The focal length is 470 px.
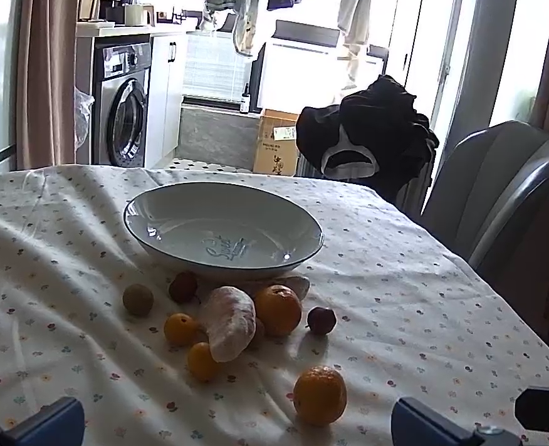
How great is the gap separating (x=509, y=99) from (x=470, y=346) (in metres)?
1.200

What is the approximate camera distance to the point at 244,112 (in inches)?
115.48

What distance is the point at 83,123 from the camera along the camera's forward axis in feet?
5.220

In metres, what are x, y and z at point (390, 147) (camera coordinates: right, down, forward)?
(0.356, -0.237, 1.393)

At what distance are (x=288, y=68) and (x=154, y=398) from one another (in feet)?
9.236

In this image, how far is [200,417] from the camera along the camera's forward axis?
0.280 meters

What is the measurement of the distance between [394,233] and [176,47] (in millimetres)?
2335

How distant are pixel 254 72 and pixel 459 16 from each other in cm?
157.7

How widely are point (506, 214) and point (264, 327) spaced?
2.507 feet

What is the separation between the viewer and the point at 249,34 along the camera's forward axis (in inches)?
85.03

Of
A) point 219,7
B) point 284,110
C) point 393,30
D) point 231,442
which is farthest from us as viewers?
point 284,110

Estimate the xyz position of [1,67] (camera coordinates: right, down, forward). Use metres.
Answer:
(-0.724, -0.452, 1.066)

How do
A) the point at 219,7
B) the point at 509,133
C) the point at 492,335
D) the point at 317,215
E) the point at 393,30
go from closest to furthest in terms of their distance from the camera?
the point at 492,335 → the point at 317,215 → the point at 509,133 → the point at 219,7 → the point at 393,30

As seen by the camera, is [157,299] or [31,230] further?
[31,230]

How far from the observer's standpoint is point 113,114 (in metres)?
1.837

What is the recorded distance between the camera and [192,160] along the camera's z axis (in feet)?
9.961

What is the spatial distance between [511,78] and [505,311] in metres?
1.111

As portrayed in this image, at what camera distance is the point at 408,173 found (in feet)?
4.572

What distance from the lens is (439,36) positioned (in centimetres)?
171.0

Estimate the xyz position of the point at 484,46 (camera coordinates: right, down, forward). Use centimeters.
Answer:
(66.7, -57.8, 130.6)

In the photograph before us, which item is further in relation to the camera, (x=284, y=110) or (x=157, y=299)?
(x=284, y=110)

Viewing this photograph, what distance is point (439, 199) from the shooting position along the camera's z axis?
4.274ft
